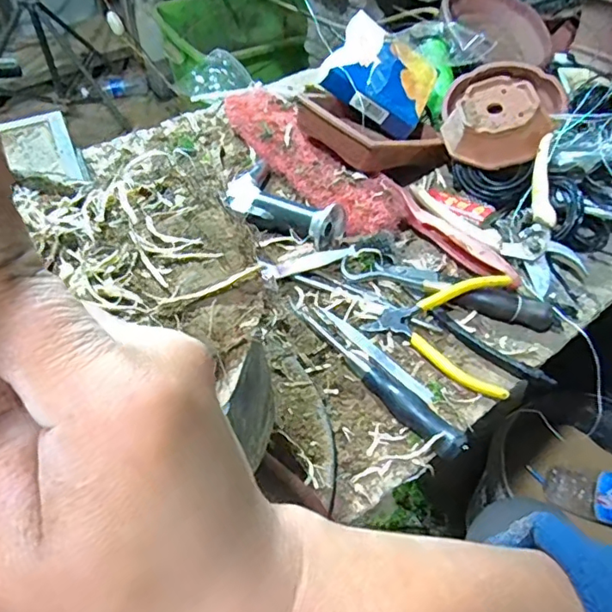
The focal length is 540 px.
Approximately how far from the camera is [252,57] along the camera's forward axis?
150.4cm

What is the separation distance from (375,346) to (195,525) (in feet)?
1.03

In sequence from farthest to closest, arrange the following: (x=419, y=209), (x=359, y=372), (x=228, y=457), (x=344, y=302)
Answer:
(x=419, y=209) → (x=344, y=302) → (x=359, y=372) → (x=228, y=457)

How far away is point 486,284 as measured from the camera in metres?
0.45

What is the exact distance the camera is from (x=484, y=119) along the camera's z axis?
532mm

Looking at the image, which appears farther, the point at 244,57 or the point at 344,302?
the point at 244,57

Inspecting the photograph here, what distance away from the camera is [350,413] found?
395 millimetres

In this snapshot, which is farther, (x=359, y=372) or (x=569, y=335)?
(x=569, y=335)

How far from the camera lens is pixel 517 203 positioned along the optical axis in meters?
0.53

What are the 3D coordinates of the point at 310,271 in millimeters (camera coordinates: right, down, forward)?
(4, -31, 476)

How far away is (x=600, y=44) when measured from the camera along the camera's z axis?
0.65m

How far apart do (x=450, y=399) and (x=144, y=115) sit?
66.40 inches

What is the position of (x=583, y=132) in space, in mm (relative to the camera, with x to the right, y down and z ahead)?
(281, -176, 545)

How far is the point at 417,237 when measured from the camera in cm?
52.4

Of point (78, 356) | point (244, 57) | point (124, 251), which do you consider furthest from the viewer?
point (244, 57)

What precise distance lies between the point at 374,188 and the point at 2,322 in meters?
0.43

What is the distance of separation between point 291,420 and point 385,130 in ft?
1.15

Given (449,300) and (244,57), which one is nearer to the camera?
(449,300)

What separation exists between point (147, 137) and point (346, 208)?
0.27m

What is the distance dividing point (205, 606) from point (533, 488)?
2.785ft

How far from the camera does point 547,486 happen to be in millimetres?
853

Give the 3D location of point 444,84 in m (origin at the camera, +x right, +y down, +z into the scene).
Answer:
(0.165, -0.264, 0.640)

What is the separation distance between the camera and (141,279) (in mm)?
245
